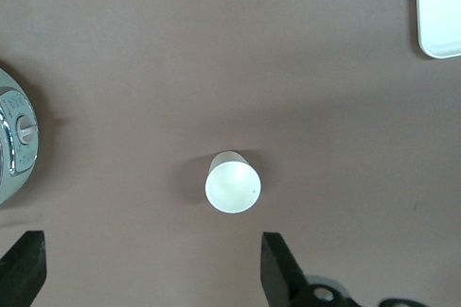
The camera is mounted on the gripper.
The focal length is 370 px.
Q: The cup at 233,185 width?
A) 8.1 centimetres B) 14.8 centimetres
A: A
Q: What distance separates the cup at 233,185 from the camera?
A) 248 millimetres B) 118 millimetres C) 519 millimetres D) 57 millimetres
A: C
